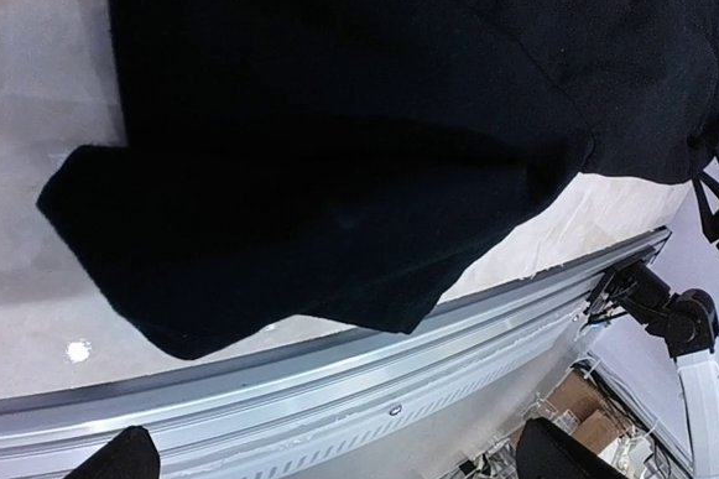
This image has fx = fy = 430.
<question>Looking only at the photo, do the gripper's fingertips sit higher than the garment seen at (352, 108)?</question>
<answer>No.</answer>
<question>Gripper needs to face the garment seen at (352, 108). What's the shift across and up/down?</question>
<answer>6 millimeters right and 68 millimeters up to line up with the garment.</answer>
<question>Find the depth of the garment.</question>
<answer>114 millimeters, roughly.</answer>
